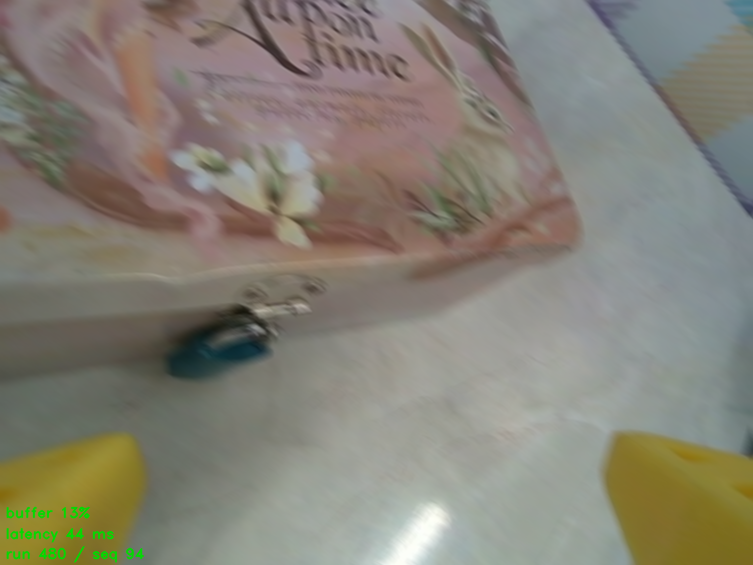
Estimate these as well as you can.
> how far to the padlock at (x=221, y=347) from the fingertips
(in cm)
My estimate: 6.3 cm.
